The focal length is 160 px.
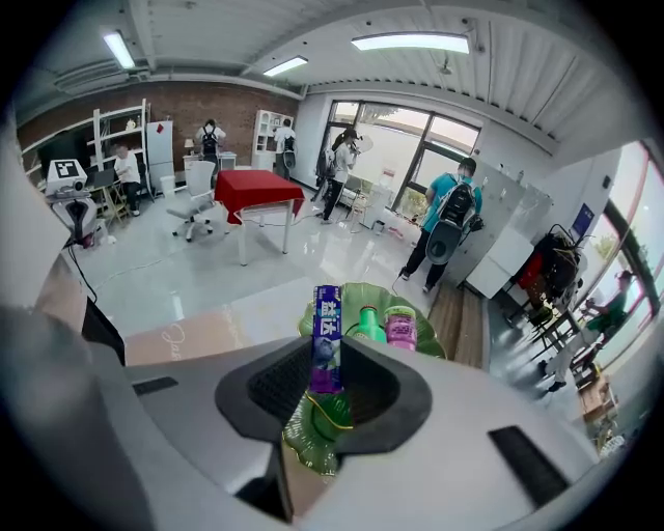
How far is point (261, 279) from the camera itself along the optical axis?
4.782 ft

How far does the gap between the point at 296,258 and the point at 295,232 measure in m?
0.586

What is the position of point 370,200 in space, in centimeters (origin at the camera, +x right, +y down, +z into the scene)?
(80.7, -116.2, 284.2)

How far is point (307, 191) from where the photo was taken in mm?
4036

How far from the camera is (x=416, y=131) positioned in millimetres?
2272

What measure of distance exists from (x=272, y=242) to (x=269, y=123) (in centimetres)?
363.2

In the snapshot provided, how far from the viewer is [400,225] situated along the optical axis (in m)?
2.752

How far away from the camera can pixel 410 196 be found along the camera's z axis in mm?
2886

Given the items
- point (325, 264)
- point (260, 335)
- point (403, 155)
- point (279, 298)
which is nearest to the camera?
point (260, 335)

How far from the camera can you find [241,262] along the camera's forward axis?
4.949 feet

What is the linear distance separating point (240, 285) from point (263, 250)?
1.890ft

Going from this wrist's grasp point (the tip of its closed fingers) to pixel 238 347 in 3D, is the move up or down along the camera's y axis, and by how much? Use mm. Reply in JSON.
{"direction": "down", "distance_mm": 153}

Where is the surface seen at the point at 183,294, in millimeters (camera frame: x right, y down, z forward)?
(-1268, 284, 1073)

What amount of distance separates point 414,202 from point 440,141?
4.228 feet

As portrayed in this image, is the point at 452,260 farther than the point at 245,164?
No

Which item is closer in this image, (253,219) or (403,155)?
(253,219)

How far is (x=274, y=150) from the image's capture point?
12.354 feet

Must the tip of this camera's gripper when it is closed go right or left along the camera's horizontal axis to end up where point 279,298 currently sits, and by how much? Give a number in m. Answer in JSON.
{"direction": "left", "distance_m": 0.142}

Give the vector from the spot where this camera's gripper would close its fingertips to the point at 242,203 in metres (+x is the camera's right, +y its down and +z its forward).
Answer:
(-0.653, -0.496, 0.976)

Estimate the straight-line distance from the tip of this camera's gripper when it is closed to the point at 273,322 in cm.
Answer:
34.1

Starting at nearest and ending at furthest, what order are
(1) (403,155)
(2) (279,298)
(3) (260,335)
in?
(3) (260,335) < (2) (279,298) < (1) (403,155)

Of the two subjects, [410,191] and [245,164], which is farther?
[245,164]

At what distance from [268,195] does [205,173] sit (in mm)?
1087

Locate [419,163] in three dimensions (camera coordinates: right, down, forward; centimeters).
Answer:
(176.5, -190.6, 251.8)

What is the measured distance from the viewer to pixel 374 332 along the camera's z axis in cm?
14.7

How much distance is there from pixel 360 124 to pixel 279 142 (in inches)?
75.38

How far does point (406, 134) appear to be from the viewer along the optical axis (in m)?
2.422
